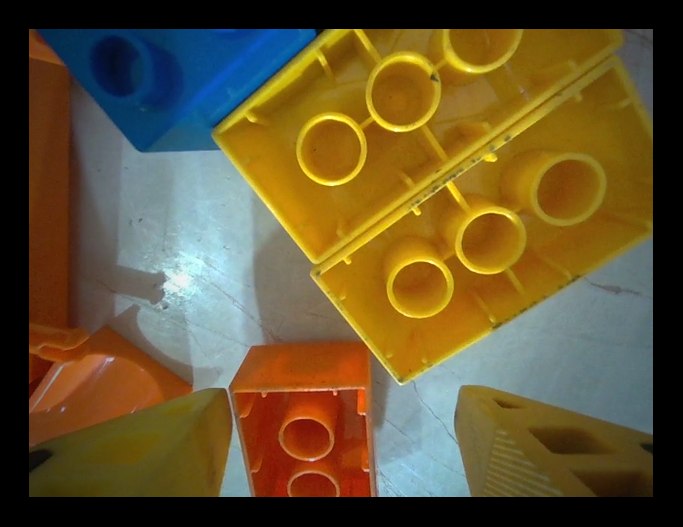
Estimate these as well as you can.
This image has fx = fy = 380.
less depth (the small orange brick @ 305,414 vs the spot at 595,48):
the spot at 595,48
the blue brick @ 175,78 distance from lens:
5 centimetres
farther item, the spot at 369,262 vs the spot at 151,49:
the spot at 369,262
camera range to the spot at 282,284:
10 centimetres
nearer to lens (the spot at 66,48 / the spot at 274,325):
the spot at 66,48
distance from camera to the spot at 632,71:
8 centimetres
